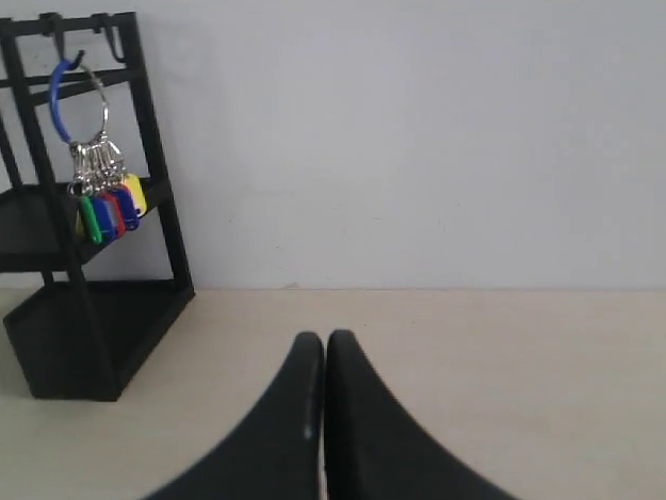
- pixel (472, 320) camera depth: 64 cm
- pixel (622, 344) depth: 56 cm
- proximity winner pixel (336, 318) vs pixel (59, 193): pixel (59, 193)
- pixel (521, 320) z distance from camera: 62 cm
